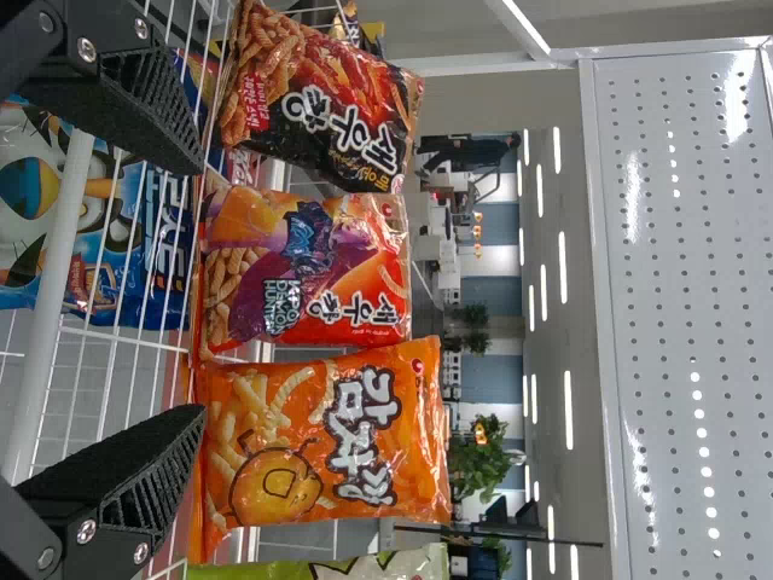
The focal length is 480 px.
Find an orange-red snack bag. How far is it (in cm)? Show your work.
Position in the image: (331, 438)
Edge pixels: (304, 362), (322, 518)
Span in pixels = sqrt((322 - 304)^2 + (518 - 362)^2) = 157 px
True span: about 13.0 cm
Distance = focal length * true span / span in pixels = 480 * 13.0 / 157 = 39.7 cm
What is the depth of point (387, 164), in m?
0.49
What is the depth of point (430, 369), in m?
0.44
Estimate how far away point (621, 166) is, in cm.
48.0
